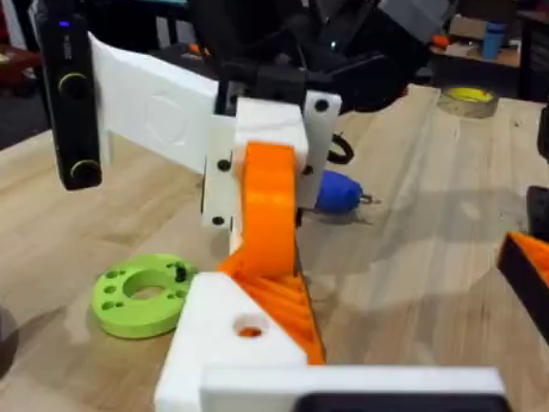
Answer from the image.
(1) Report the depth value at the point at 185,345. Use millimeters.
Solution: approx. 131 mm
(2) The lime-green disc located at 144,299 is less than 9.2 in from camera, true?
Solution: no
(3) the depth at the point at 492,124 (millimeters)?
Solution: approx. 737 mm
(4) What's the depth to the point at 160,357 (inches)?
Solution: approx. 13.4 in
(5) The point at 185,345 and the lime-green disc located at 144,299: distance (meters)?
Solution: approx. 0.274 m
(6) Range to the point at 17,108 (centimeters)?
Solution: approx. 311.7 cm
